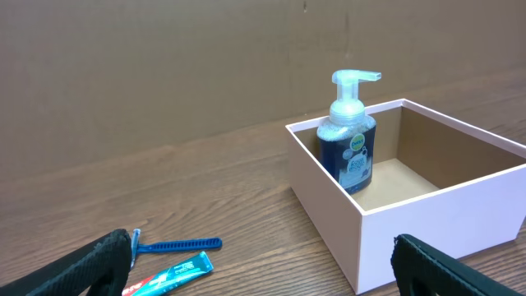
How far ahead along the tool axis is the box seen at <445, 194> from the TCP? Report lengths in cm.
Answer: 10 cm.
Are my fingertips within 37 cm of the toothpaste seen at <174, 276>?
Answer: Yes.
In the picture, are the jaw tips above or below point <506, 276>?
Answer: Above.
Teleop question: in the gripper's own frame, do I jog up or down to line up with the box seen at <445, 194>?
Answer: Down.
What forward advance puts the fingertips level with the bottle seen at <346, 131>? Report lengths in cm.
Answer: 22 cm.
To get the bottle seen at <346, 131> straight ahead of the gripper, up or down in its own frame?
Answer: Down.
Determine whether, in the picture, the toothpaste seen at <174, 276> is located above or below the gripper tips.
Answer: Below.
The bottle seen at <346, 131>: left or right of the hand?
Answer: Right.
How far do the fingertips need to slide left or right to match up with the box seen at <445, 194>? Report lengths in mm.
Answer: 143 mm right.
